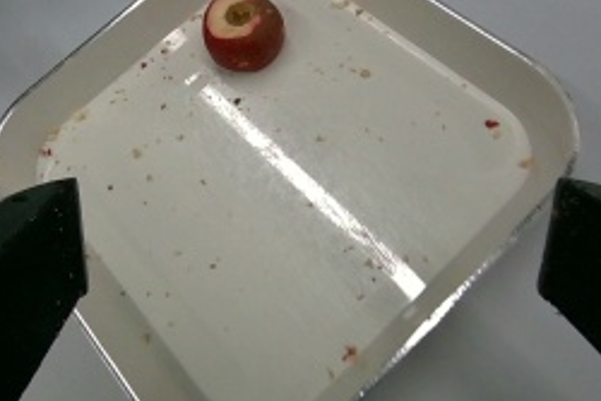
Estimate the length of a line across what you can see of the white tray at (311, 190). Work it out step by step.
True size: about 15.1 cm
Edge pixels: (94, 342), (439, 4)
Size in the image = sqrt((439 - 94)^2 + (342 - 4)^2) = 483 px
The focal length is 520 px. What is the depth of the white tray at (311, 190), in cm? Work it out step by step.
Depth = focal length * true size / size in the image = 520 * 15.1 / 483 = 16.3 cm
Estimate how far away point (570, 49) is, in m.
0.176
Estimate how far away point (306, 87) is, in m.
0.186
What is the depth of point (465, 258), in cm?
14.7
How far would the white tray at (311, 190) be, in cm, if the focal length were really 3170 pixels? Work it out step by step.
Depth = focal length * true size / size in the image = 3170 * 15.1 / 483 = 99.1 cm
